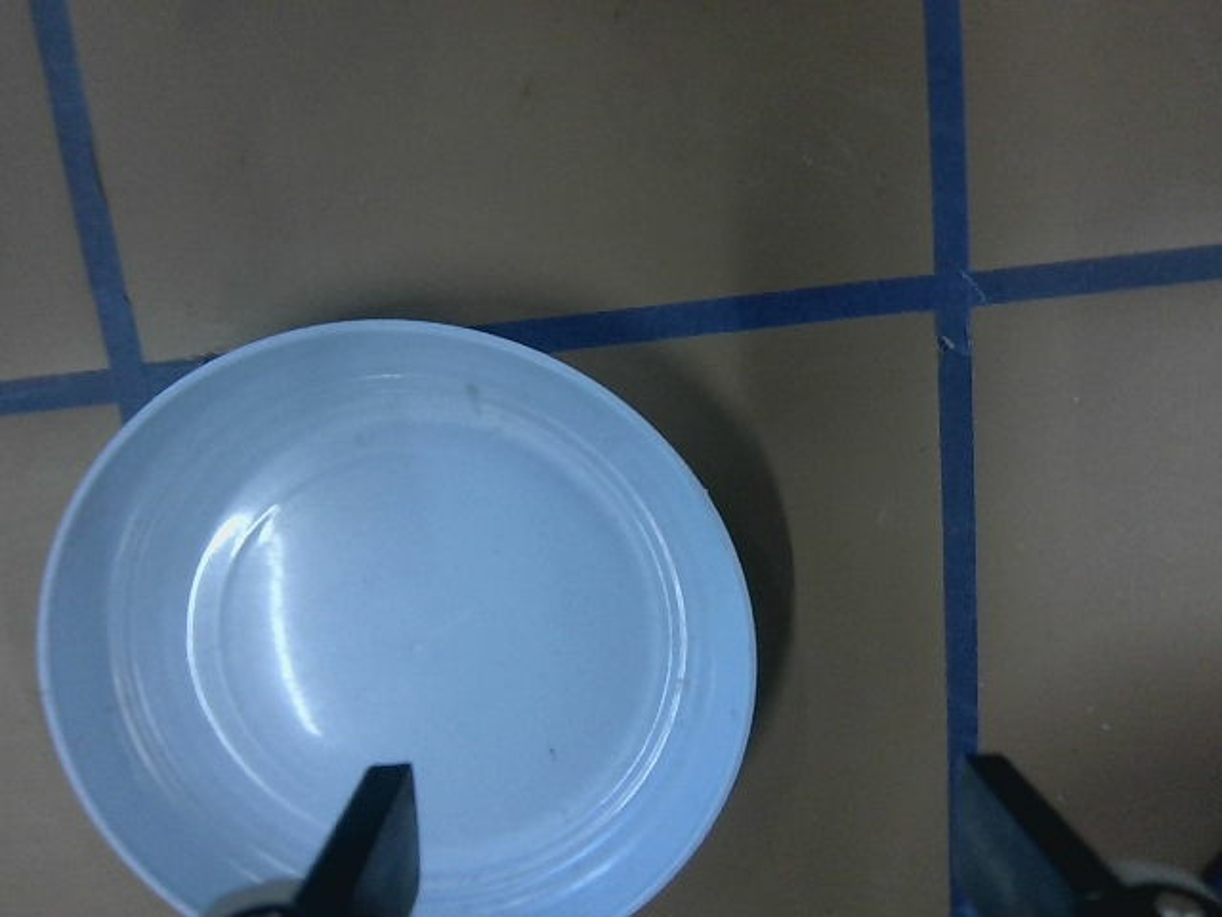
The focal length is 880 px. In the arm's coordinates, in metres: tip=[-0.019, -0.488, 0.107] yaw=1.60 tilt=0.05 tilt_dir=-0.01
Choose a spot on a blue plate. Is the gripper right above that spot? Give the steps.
Blue plate: at (379, 539)
Spot straight below the gripper: (657, 603)
Gap right in the picture ≈ -0.081 m
Gap up in the picture ≈ 0.021 m
Picture right, in the arm's axes = (cos(yaw), sin(yaw)) = (cos(1.60), sin(1.60)) = (-0.029, 1.000)
Picture up, in the arm's axes = (-sin(yaw), cos(yaw)) = (-1.000, -0.029)
Move = gap right × picture right + gap up × picture up = -0.081 × (-0.029, 1.000) + 0.021 × (-1.000, -0.029) = (-0.019, -0.082) m
Goal = tip + move = (-0.019, -0.488) + (-0.019, -0.082) = (-0.038, -0.570) m
Length of the move = √((-0.019)² + (-0.082)²) = 0.084 m
Lined up (within 0.02 m)? 0.084 ≥ 0.02, so no
